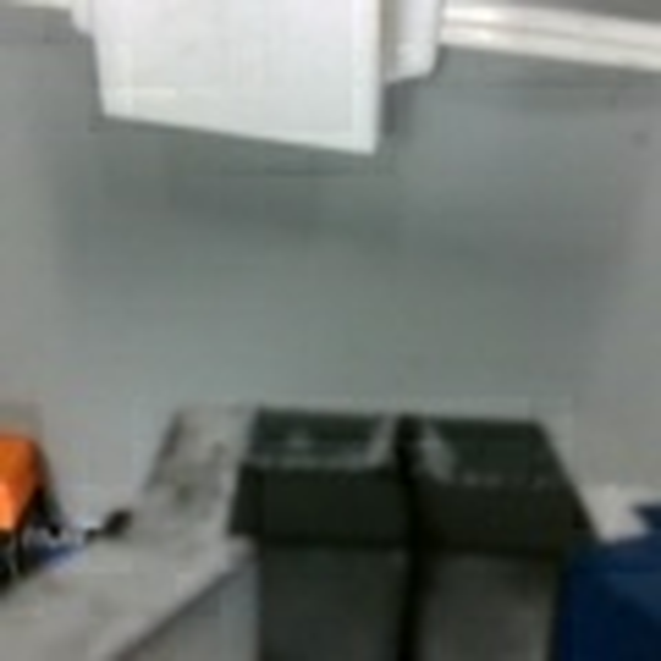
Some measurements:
Prompt: Which is at less depth: the spot at (382,8) or the spot at (261,195)?
Response: the spot at (382,8)

Prompt: what is distance of the grey table @ (344,278) to the camera
Round it. Write numbers in words.
Response: seventeen centimetres

Prompt: The spot at (107,74) or the spot at (454,112), which one's closer?
Response: the spot at (107,74)

